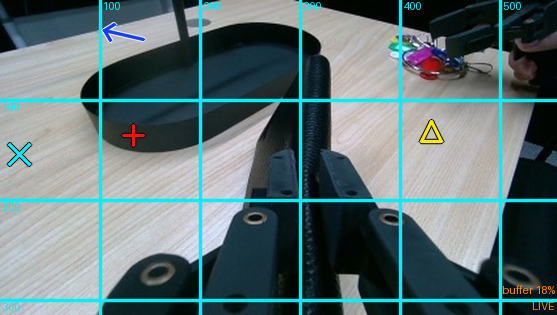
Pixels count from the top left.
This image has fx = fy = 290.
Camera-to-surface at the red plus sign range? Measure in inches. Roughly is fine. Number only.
10
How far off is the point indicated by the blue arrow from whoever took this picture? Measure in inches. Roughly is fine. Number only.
19
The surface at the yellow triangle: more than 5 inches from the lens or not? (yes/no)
Yes
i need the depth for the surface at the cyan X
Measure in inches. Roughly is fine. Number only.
10
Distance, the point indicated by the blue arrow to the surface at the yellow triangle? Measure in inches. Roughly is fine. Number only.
20
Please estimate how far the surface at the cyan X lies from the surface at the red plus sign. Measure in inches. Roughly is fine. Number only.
4
